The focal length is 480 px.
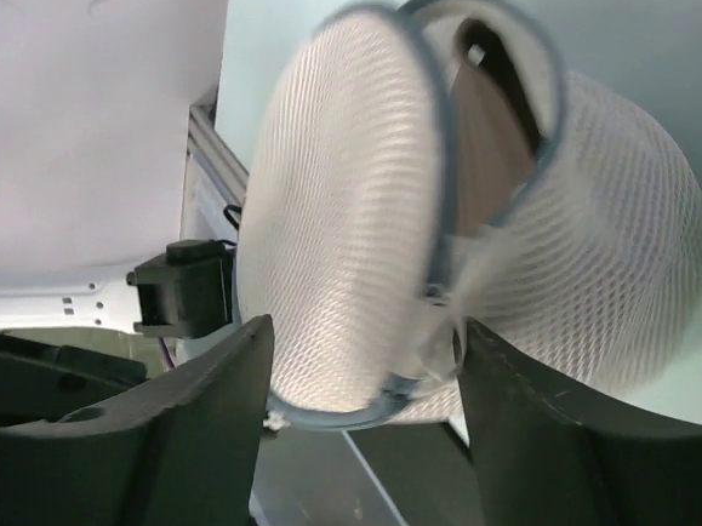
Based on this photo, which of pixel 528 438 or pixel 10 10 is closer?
pixel 528 438

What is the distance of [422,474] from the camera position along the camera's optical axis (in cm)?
40.5

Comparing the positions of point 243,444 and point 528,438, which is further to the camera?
point 243,444

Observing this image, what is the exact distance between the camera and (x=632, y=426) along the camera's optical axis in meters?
0.062

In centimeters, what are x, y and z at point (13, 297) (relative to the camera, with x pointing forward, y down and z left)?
(44.8, 3.2, 31.7)

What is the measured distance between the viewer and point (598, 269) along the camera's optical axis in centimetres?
13.9

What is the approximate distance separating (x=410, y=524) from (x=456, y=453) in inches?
4.34

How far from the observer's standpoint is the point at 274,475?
0.668 metres

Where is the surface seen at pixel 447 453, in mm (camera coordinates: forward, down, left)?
(375, 153, -77)

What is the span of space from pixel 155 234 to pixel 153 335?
0.373 meters

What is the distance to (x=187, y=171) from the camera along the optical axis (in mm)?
726

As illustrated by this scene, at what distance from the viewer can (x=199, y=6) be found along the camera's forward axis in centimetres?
58.4

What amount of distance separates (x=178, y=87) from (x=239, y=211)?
22.2 cm

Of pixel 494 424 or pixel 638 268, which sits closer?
pixel 494 424

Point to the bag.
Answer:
[338,217]

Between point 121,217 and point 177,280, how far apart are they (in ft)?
1.169

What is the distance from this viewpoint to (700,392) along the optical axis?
0.225 m

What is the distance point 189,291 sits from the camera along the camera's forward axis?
0.435 metres
